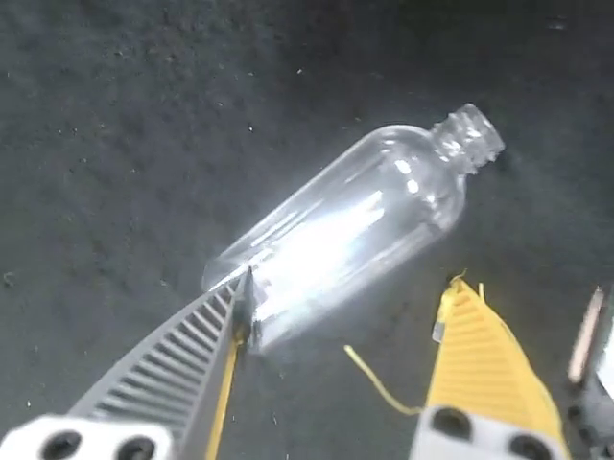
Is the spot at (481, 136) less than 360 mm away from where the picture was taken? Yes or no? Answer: yes
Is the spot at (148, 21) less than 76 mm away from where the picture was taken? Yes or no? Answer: no
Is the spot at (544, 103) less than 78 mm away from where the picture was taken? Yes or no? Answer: no
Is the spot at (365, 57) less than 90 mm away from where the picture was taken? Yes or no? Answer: no
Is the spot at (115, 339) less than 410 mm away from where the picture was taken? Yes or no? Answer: yes
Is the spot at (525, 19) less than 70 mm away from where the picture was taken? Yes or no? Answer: no
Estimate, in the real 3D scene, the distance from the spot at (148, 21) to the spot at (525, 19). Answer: 131 mm
